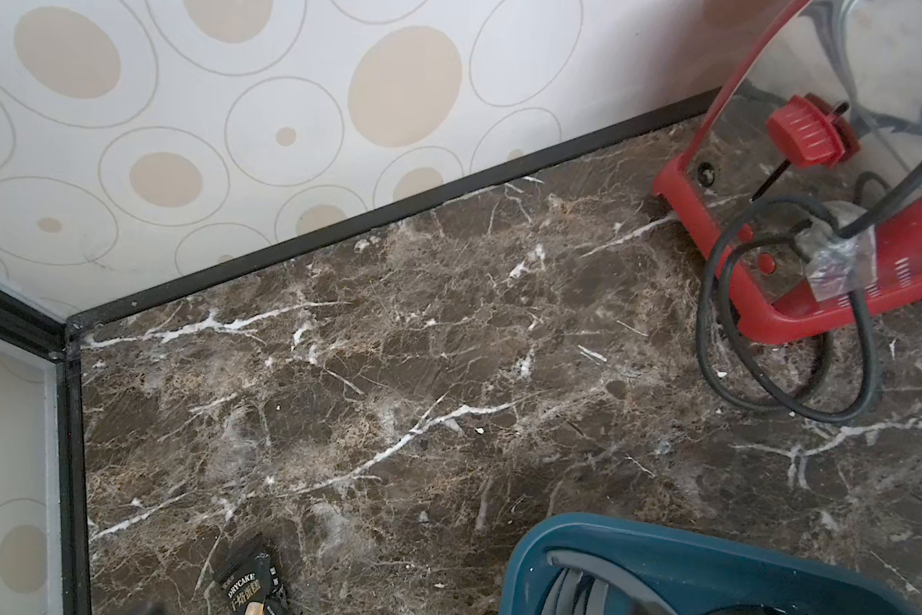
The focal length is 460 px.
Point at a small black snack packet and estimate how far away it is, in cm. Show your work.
Location: (253, 586)
Opposite edges: (233, 614), (286, 589)
Apparent size = √((286 - 233)² + (614 - 589)²) = 59 px
True size ≈ 4.3 cm
Depth = focal length × true size / apparent size = 460 × 4.3 / 59 = 33.5 cm
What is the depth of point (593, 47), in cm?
43.0
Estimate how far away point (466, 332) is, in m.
0.430
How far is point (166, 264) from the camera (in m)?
0.494
